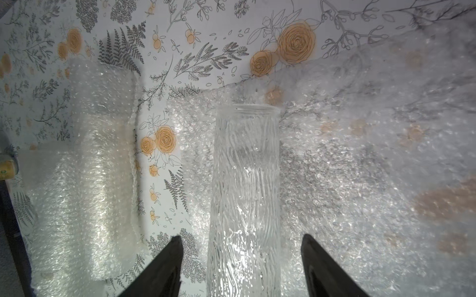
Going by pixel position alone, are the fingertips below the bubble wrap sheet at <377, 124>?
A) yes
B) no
A
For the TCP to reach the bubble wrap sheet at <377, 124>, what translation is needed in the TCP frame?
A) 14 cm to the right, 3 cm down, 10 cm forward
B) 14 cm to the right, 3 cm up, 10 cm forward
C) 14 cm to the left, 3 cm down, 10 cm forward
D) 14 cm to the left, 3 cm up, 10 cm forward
B
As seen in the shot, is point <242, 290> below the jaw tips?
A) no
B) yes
B
